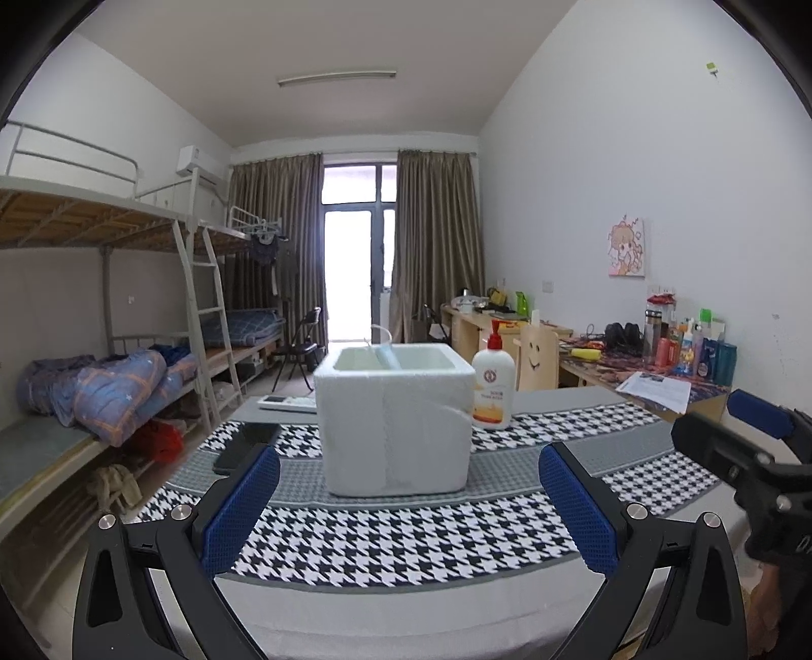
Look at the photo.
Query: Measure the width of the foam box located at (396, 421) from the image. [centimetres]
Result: 17.3
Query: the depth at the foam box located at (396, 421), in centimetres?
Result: 33.7
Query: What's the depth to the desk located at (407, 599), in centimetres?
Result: 21.1
